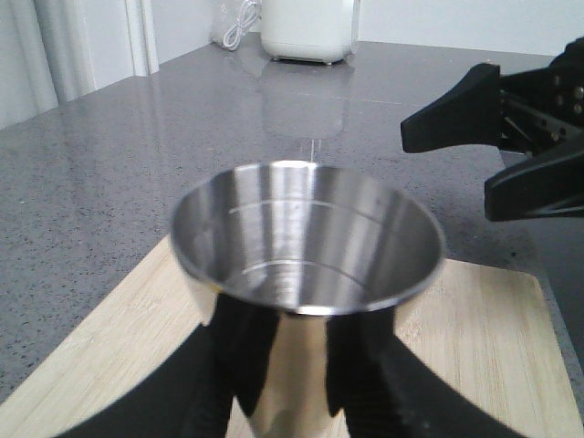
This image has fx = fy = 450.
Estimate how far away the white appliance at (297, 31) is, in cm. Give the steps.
Physical size ≈ 21.0 cm
Edge pixels: (261, 31), (357, 31)
Size in the image = 357 - 261 = 96 px
Depth = focal length * physical size / size in the image = 450 * 21.0 / 96 = 98.4 cm
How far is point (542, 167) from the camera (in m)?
0.208
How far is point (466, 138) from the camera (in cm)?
29.4
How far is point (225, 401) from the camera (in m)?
0.088
